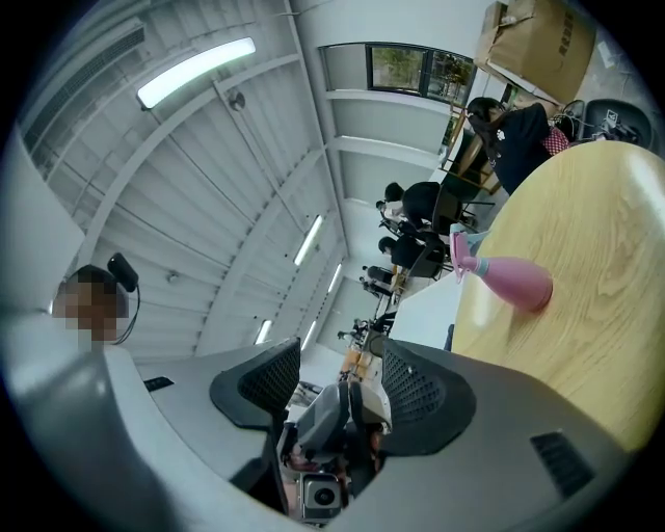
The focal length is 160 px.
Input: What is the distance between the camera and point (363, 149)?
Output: Around 241.8 cm.
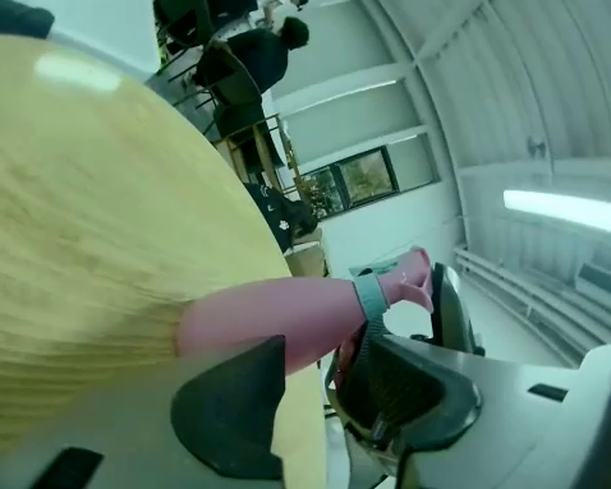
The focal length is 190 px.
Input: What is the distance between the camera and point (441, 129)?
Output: Around 206.1 cm.
